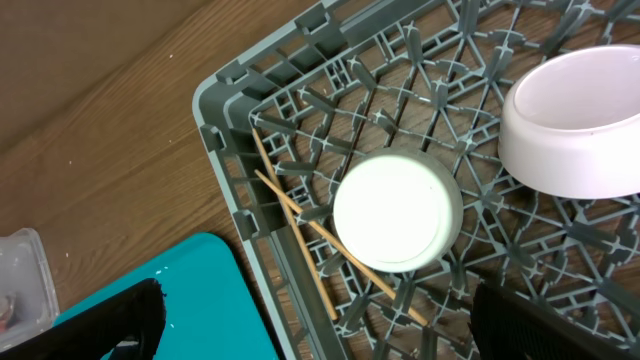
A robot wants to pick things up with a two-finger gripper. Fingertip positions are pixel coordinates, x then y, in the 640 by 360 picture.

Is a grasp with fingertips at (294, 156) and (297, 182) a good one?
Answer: Yes

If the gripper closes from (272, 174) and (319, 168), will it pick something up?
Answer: No

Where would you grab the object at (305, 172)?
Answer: [[288, 147], [300, 192]]

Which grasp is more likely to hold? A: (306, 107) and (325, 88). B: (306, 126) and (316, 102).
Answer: A

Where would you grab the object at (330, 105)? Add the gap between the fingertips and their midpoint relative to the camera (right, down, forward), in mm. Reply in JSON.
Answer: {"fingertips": [[313, 113], [322, 88]], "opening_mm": 28, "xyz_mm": [1, -85, 354]}

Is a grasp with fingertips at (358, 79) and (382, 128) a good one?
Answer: No

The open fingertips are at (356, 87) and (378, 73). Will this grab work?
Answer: Yes

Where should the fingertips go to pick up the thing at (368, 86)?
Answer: [[351, 86], [377, 64]]

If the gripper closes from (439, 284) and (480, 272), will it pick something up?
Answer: Yes

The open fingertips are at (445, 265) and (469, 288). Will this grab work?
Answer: Yes

